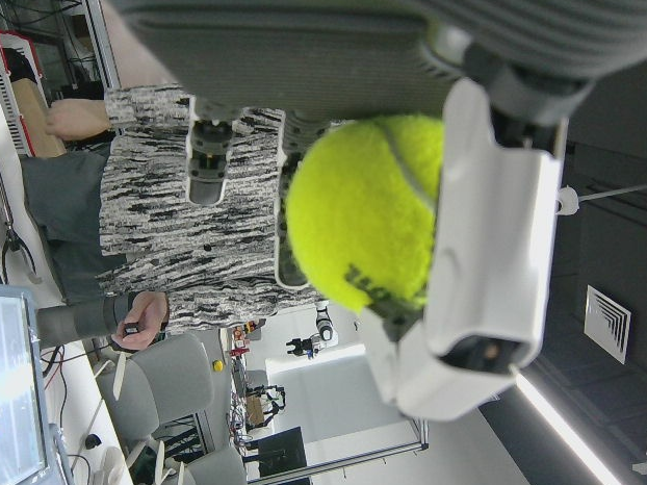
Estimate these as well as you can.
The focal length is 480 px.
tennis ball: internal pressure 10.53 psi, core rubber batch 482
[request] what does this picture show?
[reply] a robot gripper holds a bright yellow-green tennis ball up close, with a person in a black and white patterned top behind it in a lab-like room.
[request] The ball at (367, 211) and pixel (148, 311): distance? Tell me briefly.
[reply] Roughly 95.8 cm in a straight line.
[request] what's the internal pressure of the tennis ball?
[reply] the tennis ball's internal pressure is 10.53 psi.
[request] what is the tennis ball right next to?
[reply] it's right next to the white and black gripper finger.
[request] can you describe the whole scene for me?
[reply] the view is turned on its side and shows a gripper with a fuzzy yellow-green ball in the foreground. behind it someone in a streaky black and white top is holding a small dark object, with grey chairs and a lit screen nearby. further back there are white walls, cables, a robot arm and a dark ceiling with a long bright light.
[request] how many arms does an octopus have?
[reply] an octopus has eight arms.
